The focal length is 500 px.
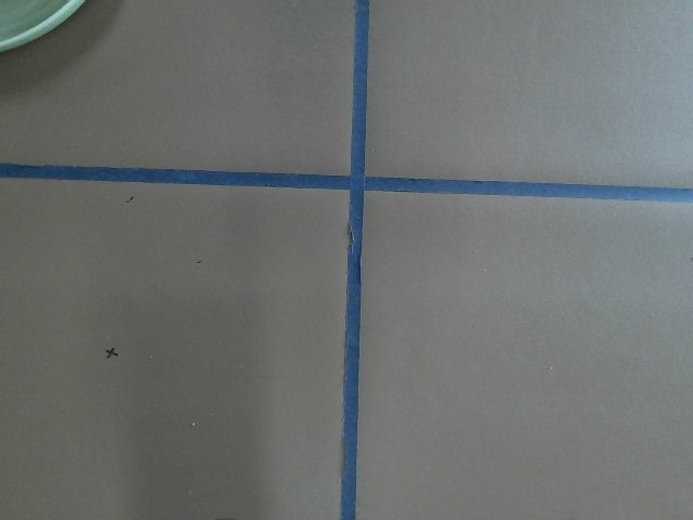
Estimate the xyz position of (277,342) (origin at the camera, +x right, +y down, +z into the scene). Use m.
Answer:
(-0.049, 0.059, 0.352)

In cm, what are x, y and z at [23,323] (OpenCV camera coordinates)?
(-22.4, 4.5, 34.4)

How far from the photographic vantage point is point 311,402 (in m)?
0.351

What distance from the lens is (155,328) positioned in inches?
13.73

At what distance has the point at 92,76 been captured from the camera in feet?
1.169

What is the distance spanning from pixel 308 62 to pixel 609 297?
27.9 centimetres

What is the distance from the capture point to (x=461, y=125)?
1.205 feet

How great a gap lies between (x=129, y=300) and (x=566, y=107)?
0.346 m

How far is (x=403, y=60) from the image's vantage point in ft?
1.208

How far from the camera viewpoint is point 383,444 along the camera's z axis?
1.153ft

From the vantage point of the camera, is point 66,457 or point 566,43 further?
point 566,43

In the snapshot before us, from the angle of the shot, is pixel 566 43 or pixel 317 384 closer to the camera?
pixel 317 384

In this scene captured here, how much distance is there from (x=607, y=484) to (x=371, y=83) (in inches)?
13.19

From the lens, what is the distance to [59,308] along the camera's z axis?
0.346m

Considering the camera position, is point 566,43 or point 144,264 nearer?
point 144,264

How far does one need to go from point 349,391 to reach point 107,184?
8.81 inches

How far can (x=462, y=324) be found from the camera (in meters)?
0.359

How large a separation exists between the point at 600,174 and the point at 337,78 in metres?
0.207

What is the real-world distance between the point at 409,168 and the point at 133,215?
199mm

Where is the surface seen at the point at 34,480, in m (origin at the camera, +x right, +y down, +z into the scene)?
(-0.213, 0.151, 0.339)

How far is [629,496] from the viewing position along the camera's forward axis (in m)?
0.357
